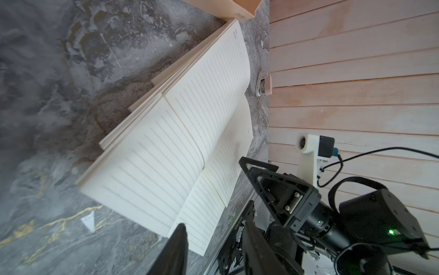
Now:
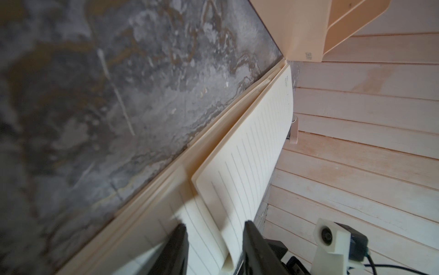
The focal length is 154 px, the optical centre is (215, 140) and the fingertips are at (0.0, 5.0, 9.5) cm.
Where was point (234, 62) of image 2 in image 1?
[172, 31]
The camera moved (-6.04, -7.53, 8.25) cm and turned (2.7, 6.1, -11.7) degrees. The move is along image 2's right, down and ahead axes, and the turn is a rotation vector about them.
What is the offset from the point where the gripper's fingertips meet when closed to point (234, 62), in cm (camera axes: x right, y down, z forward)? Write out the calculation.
Same point in image 1: (172, 31)
Lens distortion: small
Without the rotation = (172, 31) rotated by (-2.7, -6.1, 11.7) degrees = (178, 31)
Shift in x = 178 - 234 = -56 px
Pixels from centre = 178 - 215 = -37 px
Depth = (focal length * move right - pixels from centre * move ahead) / shift = (154 * (-6.04) - (-37) * 8.25) / (-56) = (-930.16 - (-305.25)) / (-56) = -624.91 / (-56) = 11.2 cm
Right of the camera: about 1.4 cm
Down from the camera: about -5.3 cm
Offset = (right, down, depth) - fingertips = (1.4, -5.3, 11.2) - (0.0, 5.0, 9.5) = (1.4, -10.3, 1.7) cm
Between the fingers? no
